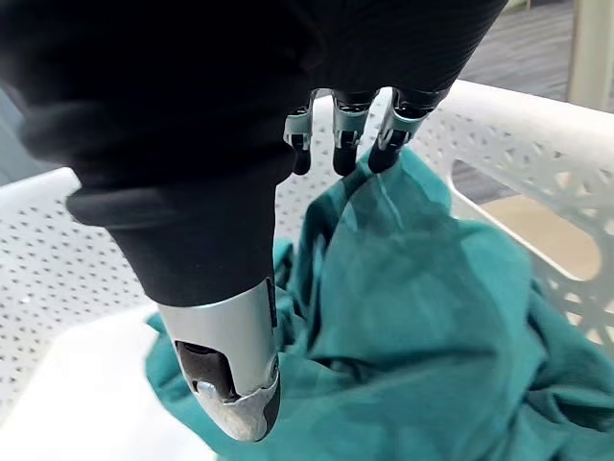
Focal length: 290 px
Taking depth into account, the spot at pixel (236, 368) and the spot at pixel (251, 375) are 0.005 m apart.
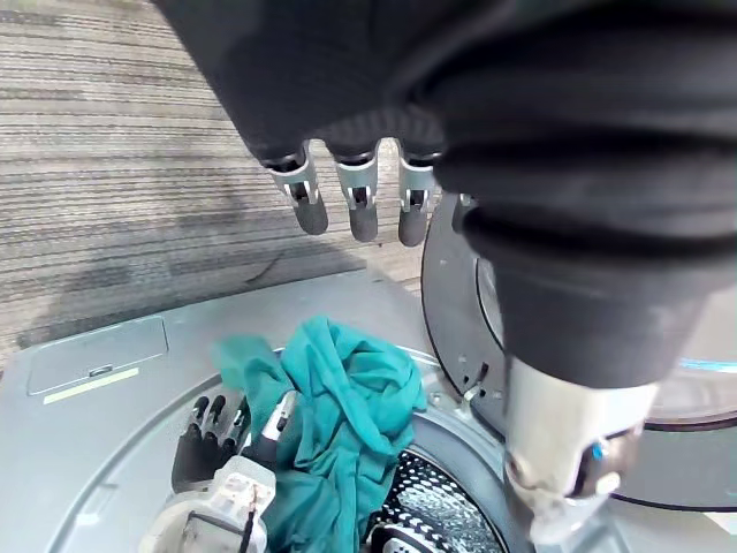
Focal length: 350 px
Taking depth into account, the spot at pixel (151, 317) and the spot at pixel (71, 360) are 0.098 m apart.
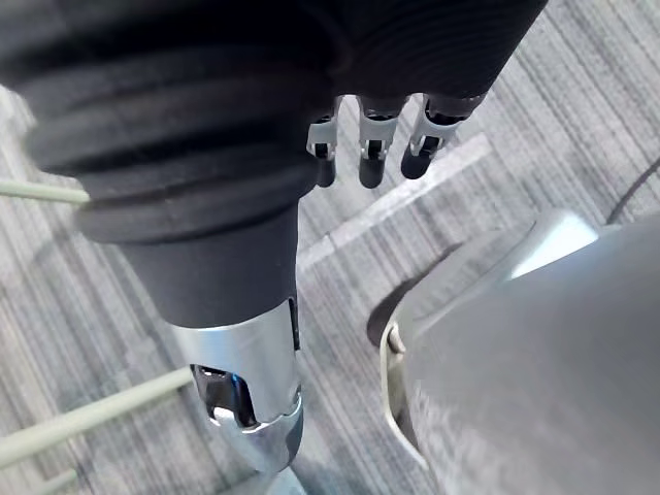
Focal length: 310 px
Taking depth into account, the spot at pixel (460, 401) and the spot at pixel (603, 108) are 0.448 m apart.
